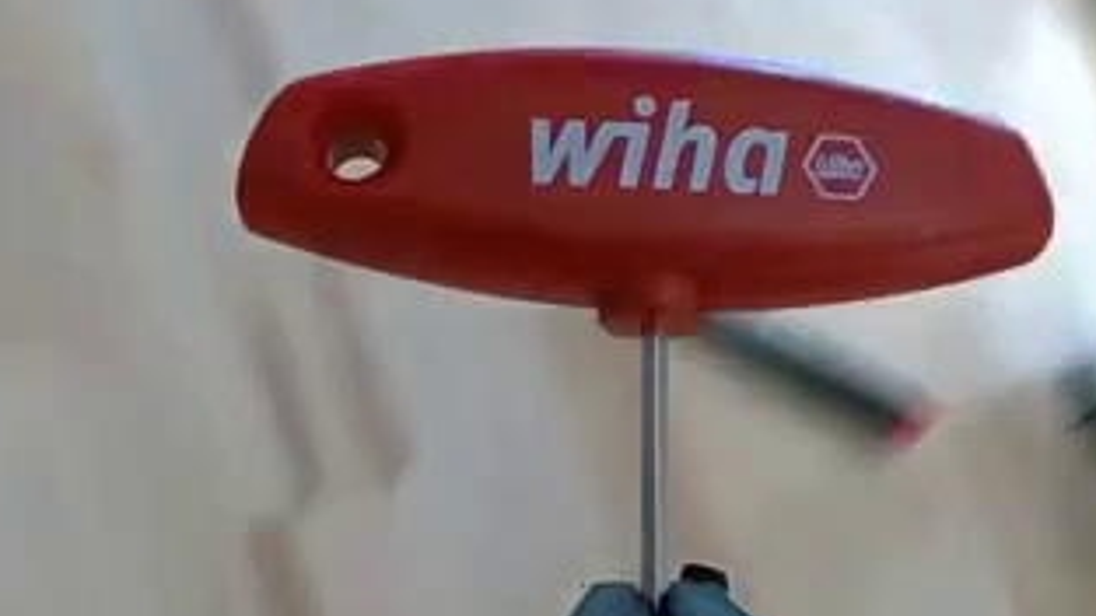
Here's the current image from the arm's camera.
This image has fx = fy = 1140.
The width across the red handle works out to 2.6 cm.
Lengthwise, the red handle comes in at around 7.6 cm.
